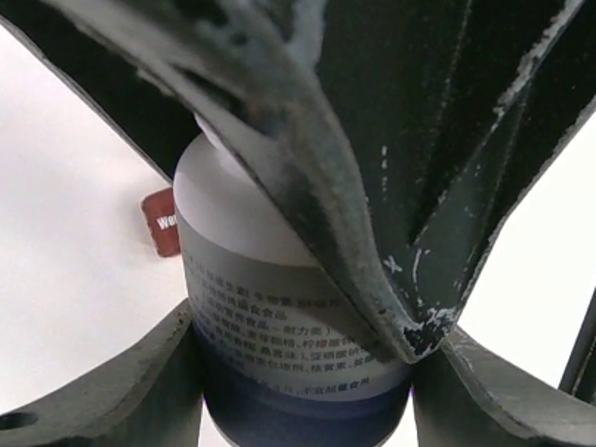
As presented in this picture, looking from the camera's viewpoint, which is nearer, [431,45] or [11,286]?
[431,45]

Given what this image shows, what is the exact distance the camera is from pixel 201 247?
99mm

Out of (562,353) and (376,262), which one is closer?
(376,262)

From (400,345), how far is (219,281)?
0.106 ft

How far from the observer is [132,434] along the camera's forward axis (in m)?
0.085

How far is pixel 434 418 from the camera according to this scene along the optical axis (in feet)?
0.362

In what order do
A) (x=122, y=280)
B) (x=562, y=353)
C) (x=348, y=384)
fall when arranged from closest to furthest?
(x=348, y=384) < (x=562, y=353) < (x=122, y=280)

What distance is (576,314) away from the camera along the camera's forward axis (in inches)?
13.55

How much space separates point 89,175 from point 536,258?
0.948 ft

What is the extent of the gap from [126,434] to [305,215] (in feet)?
0.147

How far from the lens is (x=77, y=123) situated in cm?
38.5

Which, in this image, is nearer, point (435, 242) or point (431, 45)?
point (431, 45)

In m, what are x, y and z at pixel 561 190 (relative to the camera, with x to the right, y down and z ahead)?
(0.163, -0.021, 0.351)

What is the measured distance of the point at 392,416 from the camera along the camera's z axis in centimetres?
12.5

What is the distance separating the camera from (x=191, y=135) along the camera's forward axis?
0.385 feet

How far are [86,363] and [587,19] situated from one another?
0.363 metres

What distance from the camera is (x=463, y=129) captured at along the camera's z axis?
0.230 feet

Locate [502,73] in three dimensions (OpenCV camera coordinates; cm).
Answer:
(2.3, -1.7, 6.6)

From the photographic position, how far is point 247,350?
0.106m

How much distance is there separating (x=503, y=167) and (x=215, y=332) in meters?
0.060

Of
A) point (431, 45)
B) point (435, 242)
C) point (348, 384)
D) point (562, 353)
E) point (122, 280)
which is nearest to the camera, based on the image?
point (431, 45)

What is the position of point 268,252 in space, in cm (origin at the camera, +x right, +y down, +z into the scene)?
(-0.5, 0.5, 9.2)

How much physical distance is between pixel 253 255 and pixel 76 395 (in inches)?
1.36
